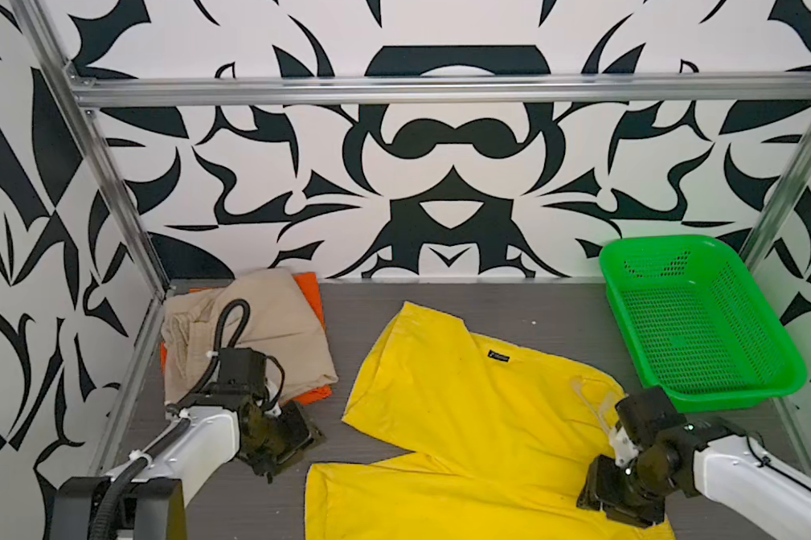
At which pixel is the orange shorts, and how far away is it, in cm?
(199, 291), 115.6 cm
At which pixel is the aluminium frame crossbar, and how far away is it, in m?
(479, 91), 0.956 m
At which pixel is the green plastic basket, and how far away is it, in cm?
(701, 332), 116.1 cm
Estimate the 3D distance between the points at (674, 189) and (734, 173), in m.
0.102
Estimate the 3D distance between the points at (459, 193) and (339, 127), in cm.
25.1
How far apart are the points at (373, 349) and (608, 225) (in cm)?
52.5
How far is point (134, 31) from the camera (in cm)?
89.2
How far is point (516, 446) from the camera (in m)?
0.984
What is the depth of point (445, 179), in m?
1.109
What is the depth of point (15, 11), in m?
0.853
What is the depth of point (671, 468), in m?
0.650
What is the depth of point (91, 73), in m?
0.959
